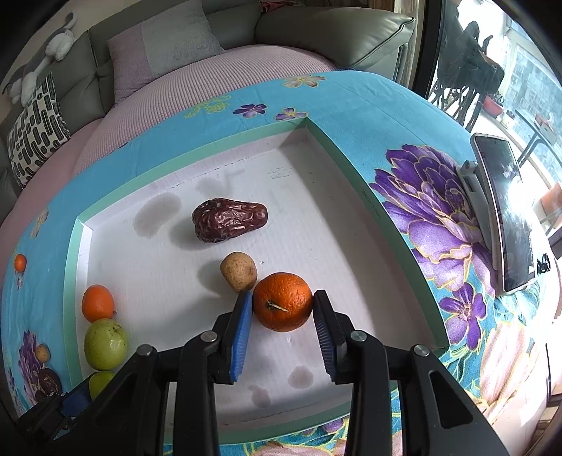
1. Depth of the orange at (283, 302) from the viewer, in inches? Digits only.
4.4
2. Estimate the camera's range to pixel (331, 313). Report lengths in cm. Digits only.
9.5
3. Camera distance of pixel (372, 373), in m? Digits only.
0.057
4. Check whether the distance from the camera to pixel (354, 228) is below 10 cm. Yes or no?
No.
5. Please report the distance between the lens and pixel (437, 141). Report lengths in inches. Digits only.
8.0
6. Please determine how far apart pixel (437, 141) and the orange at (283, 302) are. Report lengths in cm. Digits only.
27.7
